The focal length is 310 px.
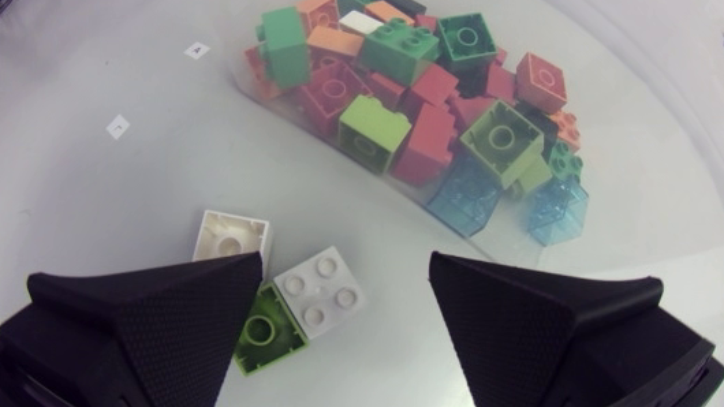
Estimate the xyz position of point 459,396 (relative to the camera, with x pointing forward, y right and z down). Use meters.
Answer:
(0.137, 0.052, 0.104)

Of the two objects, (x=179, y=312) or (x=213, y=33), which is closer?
(x=179, y=312)

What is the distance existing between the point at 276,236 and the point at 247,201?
0.025 meters

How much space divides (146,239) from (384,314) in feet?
0.439

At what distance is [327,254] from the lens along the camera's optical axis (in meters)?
0.137

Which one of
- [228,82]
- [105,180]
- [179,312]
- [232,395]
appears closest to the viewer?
[179,312]

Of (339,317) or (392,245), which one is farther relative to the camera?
(392,245)

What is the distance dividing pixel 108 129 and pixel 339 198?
0.171 meters

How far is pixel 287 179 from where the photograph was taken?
167 millimetres

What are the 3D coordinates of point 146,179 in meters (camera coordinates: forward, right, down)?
(0.153, -0.128, -0.012)

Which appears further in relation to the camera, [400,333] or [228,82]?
[228,82]

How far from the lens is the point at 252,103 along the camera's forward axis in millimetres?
181

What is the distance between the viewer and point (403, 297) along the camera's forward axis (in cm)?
15.3

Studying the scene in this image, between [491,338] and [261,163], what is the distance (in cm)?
14.5

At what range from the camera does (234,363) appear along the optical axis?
128mm

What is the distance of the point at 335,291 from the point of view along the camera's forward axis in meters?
0.131

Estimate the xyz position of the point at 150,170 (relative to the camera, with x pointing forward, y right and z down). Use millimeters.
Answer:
(155, -127, -18)

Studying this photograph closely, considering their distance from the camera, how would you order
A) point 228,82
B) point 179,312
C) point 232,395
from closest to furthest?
1. point 179,312
2. point 232,395
3. point 228,82

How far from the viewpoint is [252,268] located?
9.9 cm

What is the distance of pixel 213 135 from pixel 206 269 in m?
0.125

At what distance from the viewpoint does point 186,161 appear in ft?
0.528

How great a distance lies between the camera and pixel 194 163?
0.161 meters

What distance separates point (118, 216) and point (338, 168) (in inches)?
5.37
